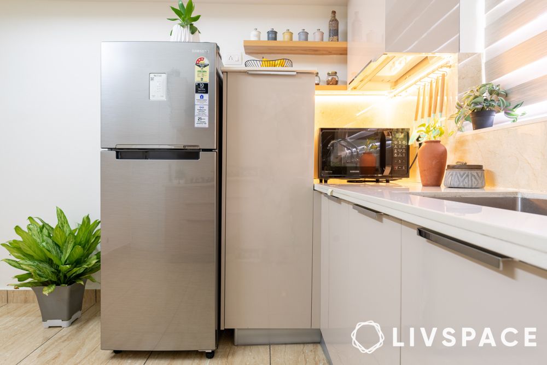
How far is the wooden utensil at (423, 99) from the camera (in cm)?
191.7
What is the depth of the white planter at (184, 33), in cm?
182.3
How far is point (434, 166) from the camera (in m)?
1.520
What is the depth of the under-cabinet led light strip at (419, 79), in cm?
182.4
